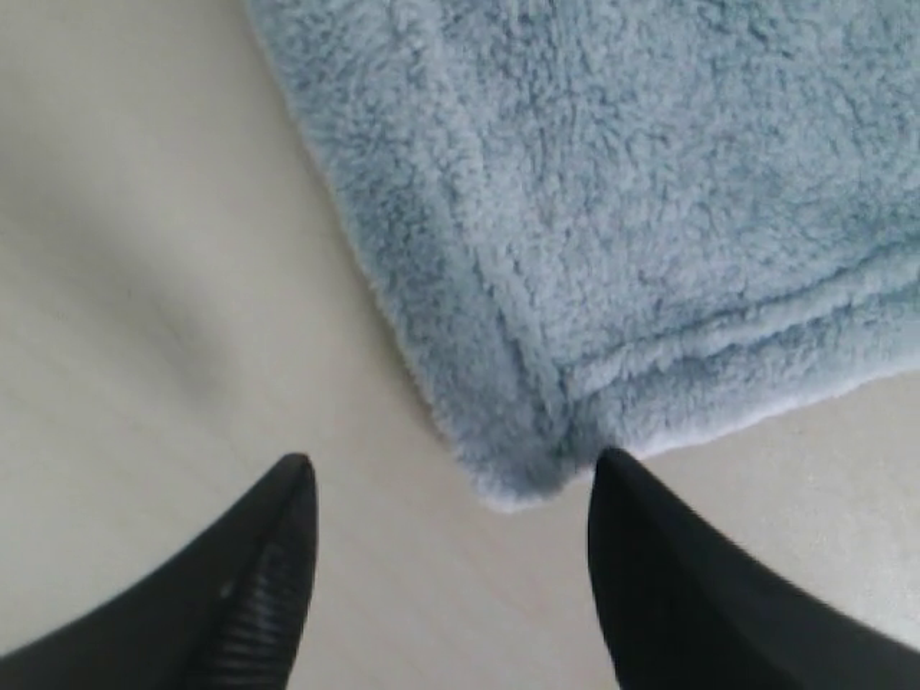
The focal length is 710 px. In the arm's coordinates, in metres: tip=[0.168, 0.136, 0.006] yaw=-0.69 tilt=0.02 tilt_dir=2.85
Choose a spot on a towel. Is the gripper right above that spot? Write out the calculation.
Towel: pixel (630, 219)
Spot straight below the gripper: (455, 481)
Gap right in the image: about 0.027 m
Gap up in the image: about 0.048 m
Image right, in the arm's axes = (cos(yaw), sin(yaw)) = (cos(-0.69), sin(-0.69)) = (0.771, -0.637)
Image up, in the arm's axes = (-sin(yaw), cos(yaw)) = (0.637, 0.771)
Move = gap right * image right + gap up * image up = 0.027 * (0.771, -0.637) + 0.048 * (0.637, 0.771) = (0.051, 0.020) m
New position = tip + move = (0.168, 0.136) + (0.051, 0.020) = (0.219, 0.156) m
Distance to move = sqrt(0.051^2 + 0.020^2) = 0.055 m
Lined up (within 0.02 m)? 0.055 >= 0.02, so no
